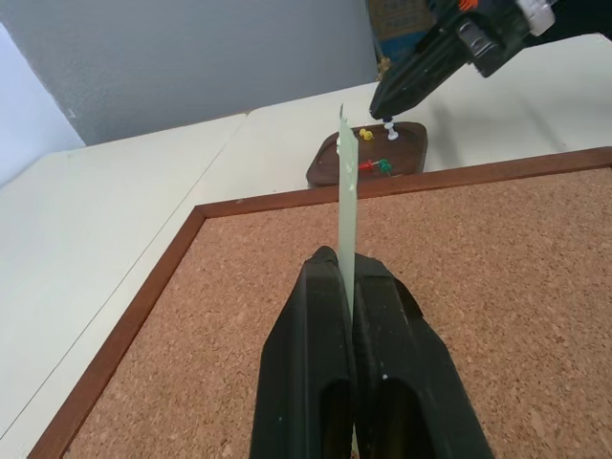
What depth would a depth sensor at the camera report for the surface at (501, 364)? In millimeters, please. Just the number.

140

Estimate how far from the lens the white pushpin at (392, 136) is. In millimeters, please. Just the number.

307

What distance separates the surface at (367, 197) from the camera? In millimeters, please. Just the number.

248

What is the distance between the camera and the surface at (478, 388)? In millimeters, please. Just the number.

135

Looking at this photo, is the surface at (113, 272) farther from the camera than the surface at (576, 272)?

Yes.

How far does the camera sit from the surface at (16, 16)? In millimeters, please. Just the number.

632

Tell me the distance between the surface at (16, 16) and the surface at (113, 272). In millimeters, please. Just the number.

624

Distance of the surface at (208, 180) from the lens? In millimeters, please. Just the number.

378

